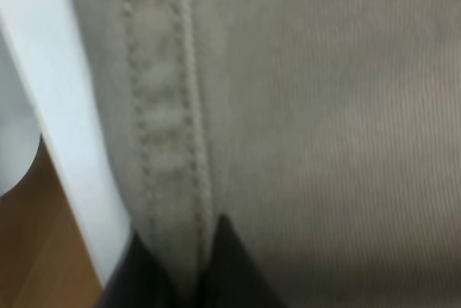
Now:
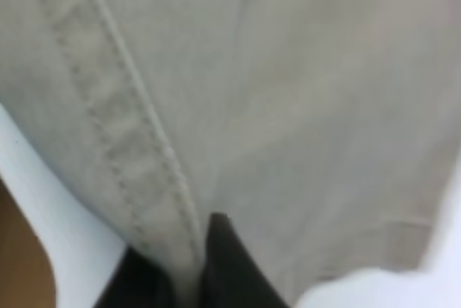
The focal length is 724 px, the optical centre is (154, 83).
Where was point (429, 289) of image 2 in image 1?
out of view
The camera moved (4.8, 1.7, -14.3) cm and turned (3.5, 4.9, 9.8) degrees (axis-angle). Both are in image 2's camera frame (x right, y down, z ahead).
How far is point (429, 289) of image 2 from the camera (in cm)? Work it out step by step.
Match in image 1: out of view, so can't triangulate
Depth by eye ~ 30.7 cm
